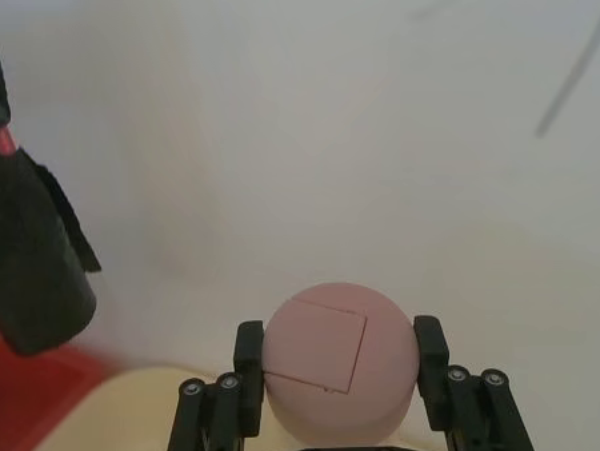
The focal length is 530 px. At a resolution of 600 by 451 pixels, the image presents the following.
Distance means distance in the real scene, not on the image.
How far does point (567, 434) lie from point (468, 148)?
19.4 cm

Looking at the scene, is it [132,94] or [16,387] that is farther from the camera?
[16,387]

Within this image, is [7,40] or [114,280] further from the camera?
[114,280]

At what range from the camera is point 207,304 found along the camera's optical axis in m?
0.37

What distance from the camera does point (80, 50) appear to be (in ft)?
1.02

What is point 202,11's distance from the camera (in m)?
0.28

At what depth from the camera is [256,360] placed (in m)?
0.16

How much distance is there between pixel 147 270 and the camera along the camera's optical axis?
14.78 inches

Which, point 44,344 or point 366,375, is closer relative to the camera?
point 366,375

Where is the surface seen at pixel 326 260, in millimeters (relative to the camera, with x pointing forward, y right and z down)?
(323, 16, 22)

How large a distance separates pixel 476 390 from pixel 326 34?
0.19 m

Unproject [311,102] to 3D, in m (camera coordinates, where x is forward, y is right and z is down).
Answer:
(0.281, 0.006, -0.066)

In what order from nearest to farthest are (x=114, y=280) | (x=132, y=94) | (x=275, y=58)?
(x=275, y=58) → (x=132, y=94) → (x=114, y=280)

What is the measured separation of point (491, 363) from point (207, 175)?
8.18 inches

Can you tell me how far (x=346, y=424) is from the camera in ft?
0.51

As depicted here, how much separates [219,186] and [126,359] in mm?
185

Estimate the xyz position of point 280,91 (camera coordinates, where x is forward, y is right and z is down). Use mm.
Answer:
(284, -10, -73)

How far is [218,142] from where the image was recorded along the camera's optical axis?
31.1cm

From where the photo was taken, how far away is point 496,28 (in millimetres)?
233

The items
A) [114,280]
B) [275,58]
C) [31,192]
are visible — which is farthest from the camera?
[114,280]

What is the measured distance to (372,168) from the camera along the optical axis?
28.6 cm

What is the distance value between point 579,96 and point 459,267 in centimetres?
10.9

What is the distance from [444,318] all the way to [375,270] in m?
0.05
